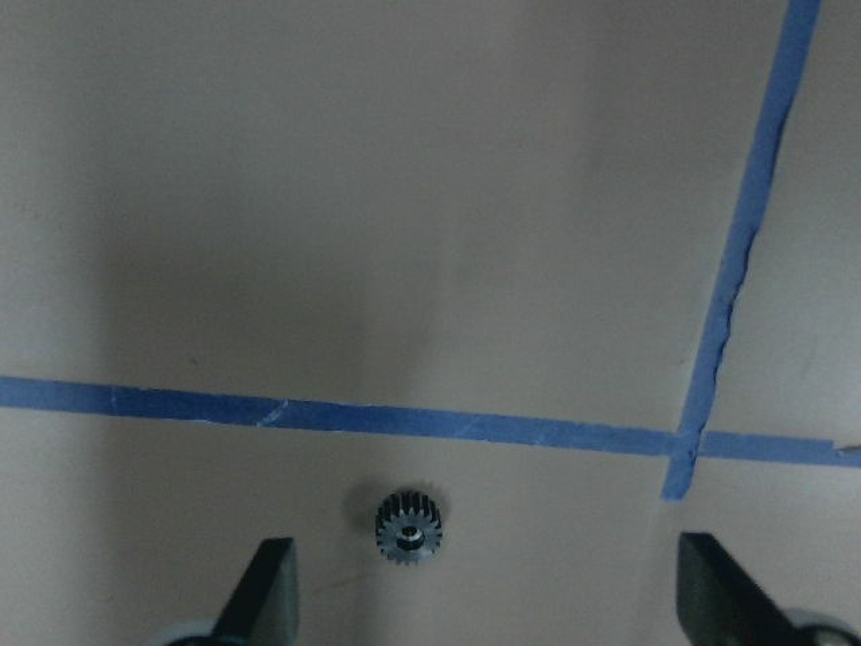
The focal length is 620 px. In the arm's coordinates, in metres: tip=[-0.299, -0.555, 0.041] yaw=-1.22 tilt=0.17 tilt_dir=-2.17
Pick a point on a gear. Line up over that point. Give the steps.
Gear: pixel (406, 526)
Where the gripper would land: (457, 462)
Gap right in the picture ≈ -0.017 m
Gap up in the picture ≈ -0.018 m
Picture right, in the arm's axes = (cos(yaw), sin(yaw)) = (cos(-1.22), sin(-1.22)) = (0.344, -0.939)
Picture up, in the arm's axes = (-sin(yaw), cos(yaw)) = (0.939, 0.344)
Move = gap right × picture right + gap up × picture up = -0.017 × (0.344, -0.939) + (-0.018) × (0.939, 0.344) = (-0.023, 0.010) m
Goal = tip + move = (-0.299, -0.555) + (-0.023, 0.010) = (-0.322, -0.545) m
Distance to move = √((-0.023)² + 0.010²) = 0.025 m
Lined up already (within 0.02 m)? 0.025 ≥ 0.02, so no
